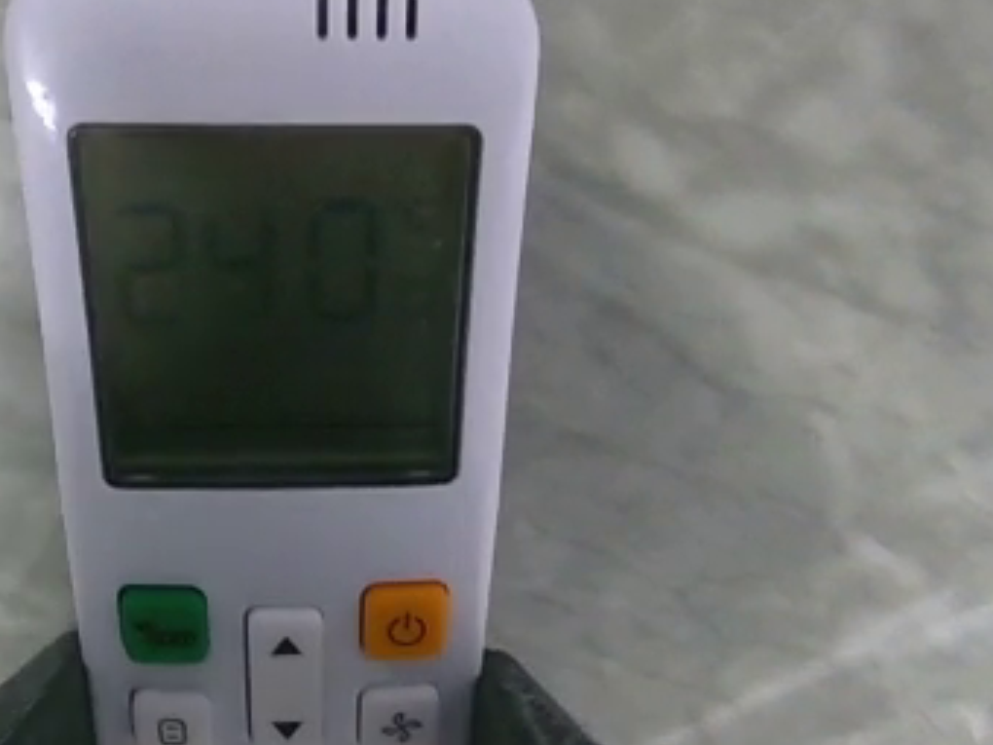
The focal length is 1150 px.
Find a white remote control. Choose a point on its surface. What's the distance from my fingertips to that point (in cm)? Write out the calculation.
Where the fingertips would meet: at (298, 669), depth: about 14.9 cm
White remote control: at (273, 115), depth: about 9.7 cm
Ahead = object depth - fingertip depth = 9.7 - 14.9 = -5.2 cm
Right of the fingertips: about 0.0 cm
Down from the fingertips: about -5.3 cm
Total distance = sqrt(ahead^2 + right^2 + down^2) = sqrt((-5.2)^2 + 0.0^2 + (-5.3)^2) = 7.4 cm
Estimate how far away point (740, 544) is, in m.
0.152
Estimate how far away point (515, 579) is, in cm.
15.2
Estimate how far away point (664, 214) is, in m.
0.128
